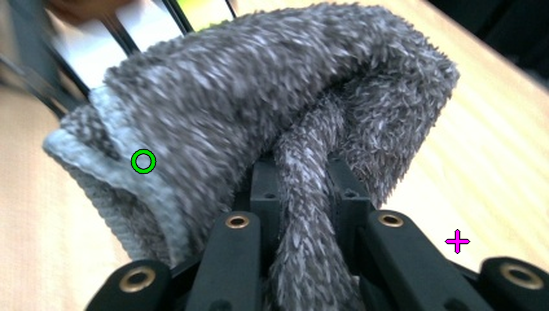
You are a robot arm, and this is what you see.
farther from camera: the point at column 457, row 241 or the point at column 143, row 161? the point at column 457, row 241
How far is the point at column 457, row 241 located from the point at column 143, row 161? 9.2 inches
